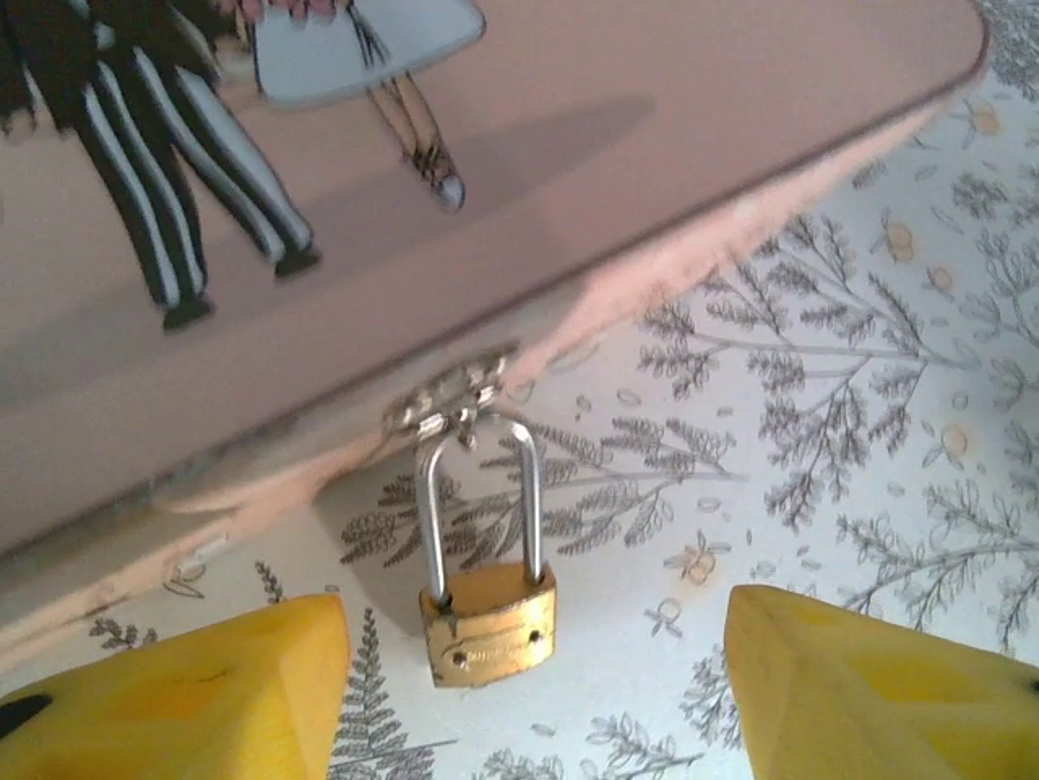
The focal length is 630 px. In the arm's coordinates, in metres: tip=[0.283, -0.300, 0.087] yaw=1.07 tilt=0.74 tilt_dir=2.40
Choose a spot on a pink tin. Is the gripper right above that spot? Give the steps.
Pink tin: at (567, 195)
Spot straight below the gripper: (490, 603)
Error right in the picture ≈ 0.001 m
Error up in the picture ≈ 0.060 m
Picture right, in the arm's axes = (cos(yaw), sin(yaw)) = (cos(1.07), sin(1.07)) = (0.480, 0.877)
Picture up, in the arm's axes = (-sin(yaw), cos(yaw)) = (-0.877, 0.480)
Move = error right × picture right + error up × picture up = 0.001 × (0.480, 0.877) + 0.060 × (-0.877, 0.480) = (-0.052, 0.030) m
Target = tip + move = (0.283, -0.300) + (-0.052, 0.030) = (0.231, -0.270) m
Length of the move = √((-0.052)² + 0.030²) = 0.060 m
Lined up (within 0.02 m)? 0.060 ≥ 0.02, so no
